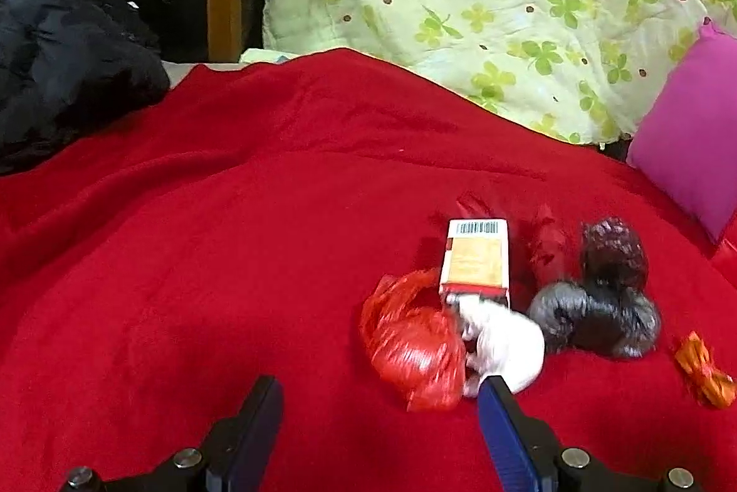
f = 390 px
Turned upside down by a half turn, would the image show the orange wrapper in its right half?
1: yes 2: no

2

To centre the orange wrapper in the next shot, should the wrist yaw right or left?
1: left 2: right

2

